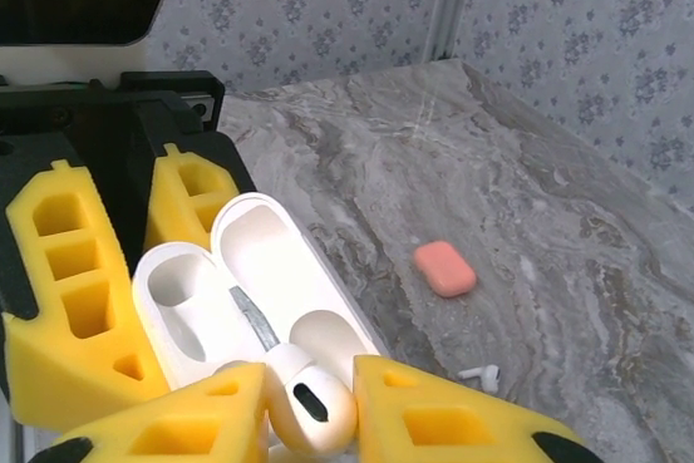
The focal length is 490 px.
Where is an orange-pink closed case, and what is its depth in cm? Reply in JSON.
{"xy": [444, 269], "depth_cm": 45.5}
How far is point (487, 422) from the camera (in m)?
0.067
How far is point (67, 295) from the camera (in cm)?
10.0
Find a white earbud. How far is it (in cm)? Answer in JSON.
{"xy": [314, 398], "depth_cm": 8.4}
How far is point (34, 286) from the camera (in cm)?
9.8
